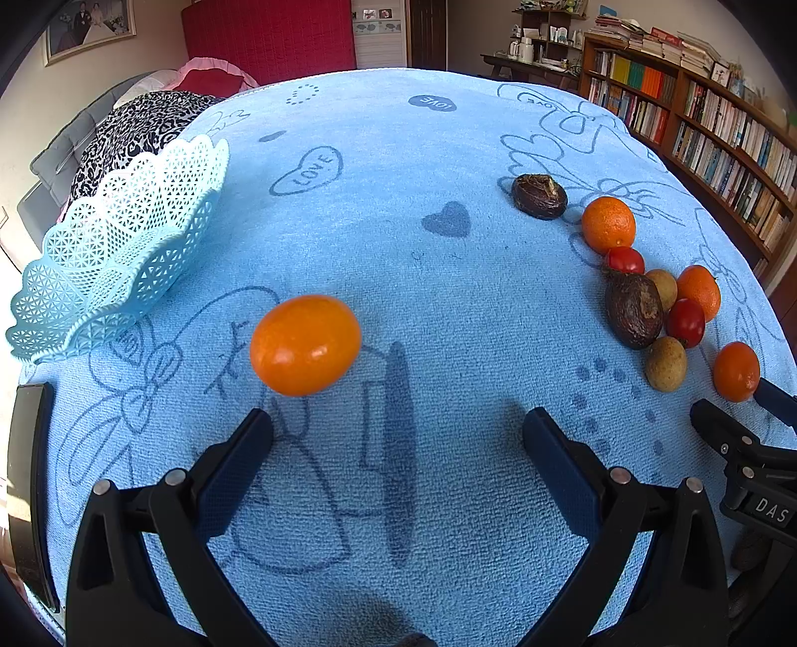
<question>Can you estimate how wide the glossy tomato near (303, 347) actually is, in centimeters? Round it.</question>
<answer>roughly 4 cm</answer>
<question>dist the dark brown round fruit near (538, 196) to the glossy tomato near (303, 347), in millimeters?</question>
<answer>roughly 170 mm</answer>
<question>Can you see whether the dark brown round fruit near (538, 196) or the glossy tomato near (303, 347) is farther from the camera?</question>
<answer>the dark brown round fruit</answer>
